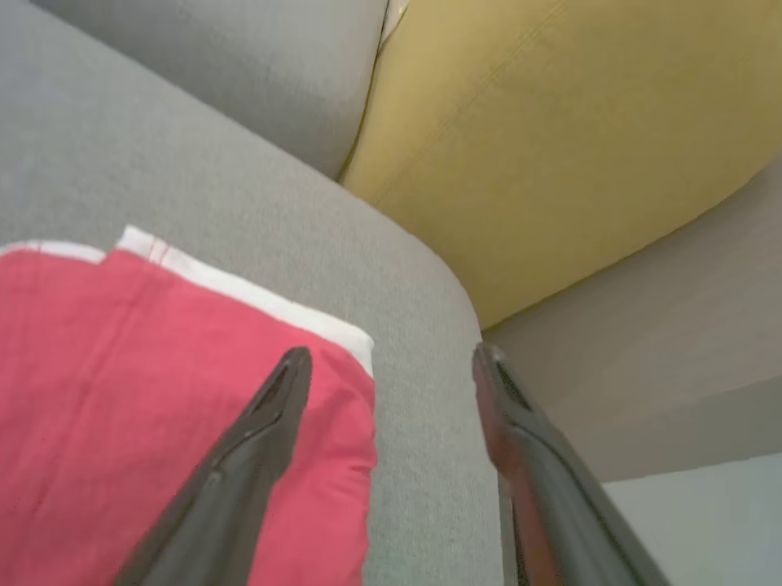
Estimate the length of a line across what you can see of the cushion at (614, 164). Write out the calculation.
Real size: about 43.6 cm
Opposite edges: (345, 164), (766, 164)
Size in the image = 766 - 345 = 421 px
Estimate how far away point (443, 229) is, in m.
0.441
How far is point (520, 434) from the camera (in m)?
0.077
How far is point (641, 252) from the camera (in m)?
0.468
